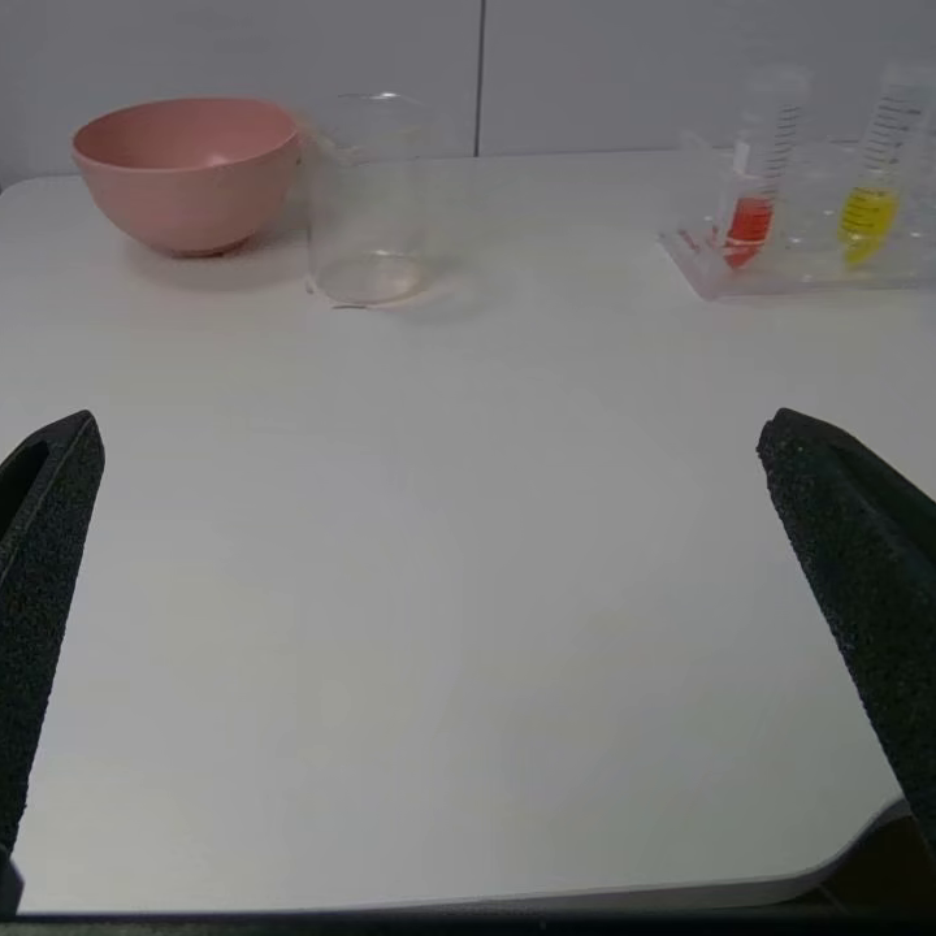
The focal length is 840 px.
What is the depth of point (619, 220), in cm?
57.4
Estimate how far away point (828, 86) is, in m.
0.670
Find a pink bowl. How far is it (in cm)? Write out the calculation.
Position in the image: (180, 193)
Edges: (83, 176), (291, 176)
Span in the image = 291 - 83 = 208 px
Physical span ≈ 12.8 cm
Distance = focal length × physical span / span in the image = 840 × 12.8 / 208 = 51.7 cm
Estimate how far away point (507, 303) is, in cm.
50.1
